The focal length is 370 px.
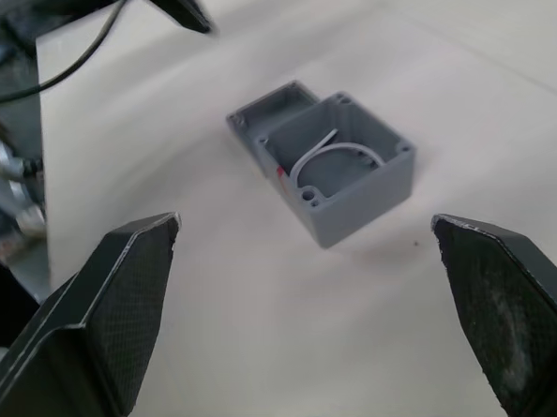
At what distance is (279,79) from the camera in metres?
0.370

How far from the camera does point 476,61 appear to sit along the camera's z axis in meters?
0.312

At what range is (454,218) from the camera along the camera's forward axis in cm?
9.9

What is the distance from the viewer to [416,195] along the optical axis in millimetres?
246

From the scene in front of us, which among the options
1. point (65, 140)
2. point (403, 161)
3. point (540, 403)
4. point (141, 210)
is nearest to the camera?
point (540, 403)

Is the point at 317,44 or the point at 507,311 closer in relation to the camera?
the point at 507,311

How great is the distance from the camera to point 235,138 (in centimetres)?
33.2

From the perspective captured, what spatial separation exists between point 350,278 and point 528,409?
15.7cm

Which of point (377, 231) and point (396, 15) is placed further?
point (396, 15)

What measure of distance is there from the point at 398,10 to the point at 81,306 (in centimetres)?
44.1

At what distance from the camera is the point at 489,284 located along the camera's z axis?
0.077 metres

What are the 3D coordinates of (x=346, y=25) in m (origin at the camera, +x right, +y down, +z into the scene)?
(0.075, -0.202, 0.404)

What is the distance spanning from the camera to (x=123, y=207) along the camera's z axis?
0.320m

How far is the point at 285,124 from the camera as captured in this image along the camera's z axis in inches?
10.28

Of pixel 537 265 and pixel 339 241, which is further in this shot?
pixel 339 241

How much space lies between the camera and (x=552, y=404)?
0.061 meters

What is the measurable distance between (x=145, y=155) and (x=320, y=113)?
0.182 metres

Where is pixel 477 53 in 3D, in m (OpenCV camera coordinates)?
(0.175, -0.135, 0.318)

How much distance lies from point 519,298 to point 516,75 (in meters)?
0.292

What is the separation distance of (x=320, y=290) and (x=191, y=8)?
17.5cm

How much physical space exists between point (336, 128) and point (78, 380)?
244 mm

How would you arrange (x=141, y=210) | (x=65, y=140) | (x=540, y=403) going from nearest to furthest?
(x=540, y=403) < (x=141, y=210) < (x=65, y=140)

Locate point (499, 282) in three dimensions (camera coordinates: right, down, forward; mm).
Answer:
(45, 15, 74)
